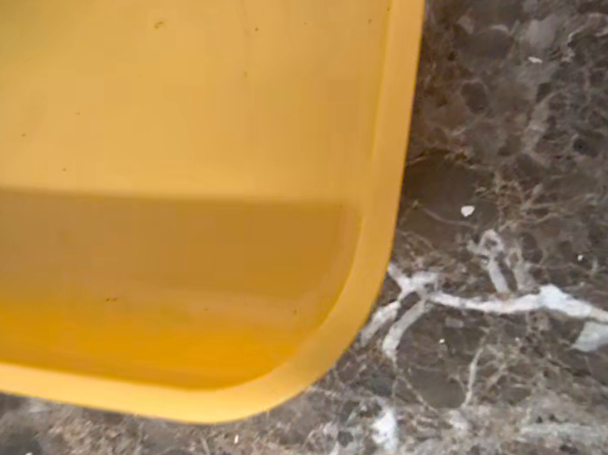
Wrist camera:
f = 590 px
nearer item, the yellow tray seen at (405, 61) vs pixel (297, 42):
the yellow tray seen at (405, 61)
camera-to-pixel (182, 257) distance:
22.7 centimeters
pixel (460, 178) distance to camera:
20.6 centimeters
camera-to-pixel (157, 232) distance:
23.1 centimeters
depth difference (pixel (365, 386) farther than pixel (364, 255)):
7.0 centimeters
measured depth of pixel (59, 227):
24.4 centimeters
